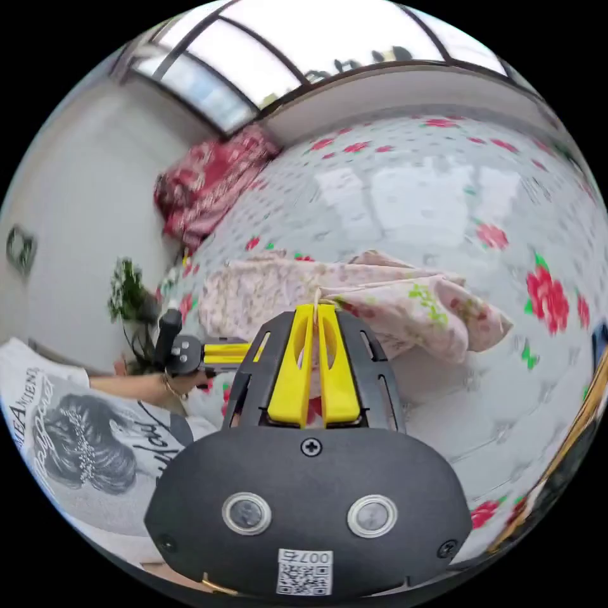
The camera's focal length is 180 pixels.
**From where this photo was taken, how far away is pixel (x=346, y=184)?**
Approximately 518 mm

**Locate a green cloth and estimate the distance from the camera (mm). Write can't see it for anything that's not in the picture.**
can't see it

**i need the depth for pixel (x=341, y=450)**
Approximately 43 mm

**Check whether the camera can see a red patterned cloth. Answer yes or no.**
Yes

